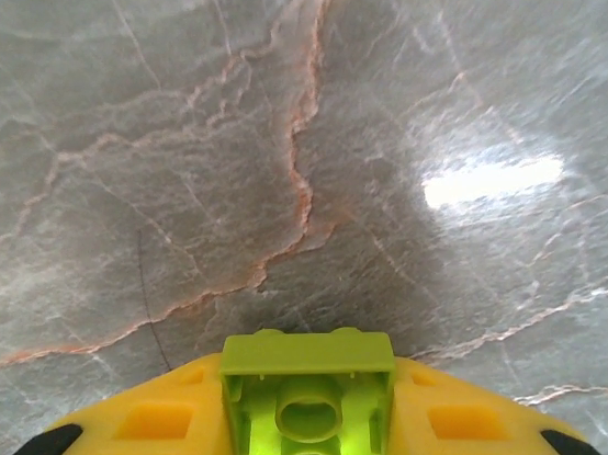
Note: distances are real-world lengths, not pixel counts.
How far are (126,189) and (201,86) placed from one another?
0.95 inches

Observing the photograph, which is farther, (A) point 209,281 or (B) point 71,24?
(A) point 209,281

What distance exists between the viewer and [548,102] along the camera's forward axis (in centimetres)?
7.5

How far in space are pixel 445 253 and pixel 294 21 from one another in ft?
0.172

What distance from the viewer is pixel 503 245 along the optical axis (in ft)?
0.285

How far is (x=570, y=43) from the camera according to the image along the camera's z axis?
2.77 inches

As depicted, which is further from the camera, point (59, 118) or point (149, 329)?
point (149, 329)

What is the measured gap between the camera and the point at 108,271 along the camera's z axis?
0.088 metres

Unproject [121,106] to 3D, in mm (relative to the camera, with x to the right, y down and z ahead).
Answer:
(-31, -21, 74)

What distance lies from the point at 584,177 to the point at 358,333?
0.171ft

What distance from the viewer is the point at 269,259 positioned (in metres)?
0.087

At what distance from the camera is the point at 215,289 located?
90mm

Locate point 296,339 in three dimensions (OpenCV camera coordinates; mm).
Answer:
(-1, 21, 81)

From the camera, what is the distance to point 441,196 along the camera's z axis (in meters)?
0.082

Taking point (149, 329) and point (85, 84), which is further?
point (149, 329)

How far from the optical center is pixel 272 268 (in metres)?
0.088

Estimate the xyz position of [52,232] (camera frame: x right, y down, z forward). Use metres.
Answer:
(-0.049, 0.001, 0.084)

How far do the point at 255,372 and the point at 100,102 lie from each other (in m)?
0.054

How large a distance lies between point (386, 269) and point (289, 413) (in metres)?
0.034

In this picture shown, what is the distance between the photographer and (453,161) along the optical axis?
0.259 ft

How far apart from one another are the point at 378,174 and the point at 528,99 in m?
0.029
